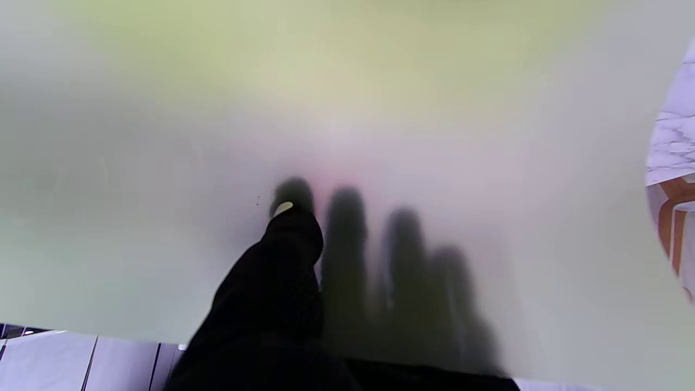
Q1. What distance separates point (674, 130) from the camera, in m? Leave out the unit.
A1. 0.236

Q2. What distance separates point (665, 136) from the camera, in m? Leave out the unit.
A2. 0.245

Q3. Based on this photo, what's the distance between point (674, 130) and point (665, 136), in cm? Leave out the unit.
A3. 1.0

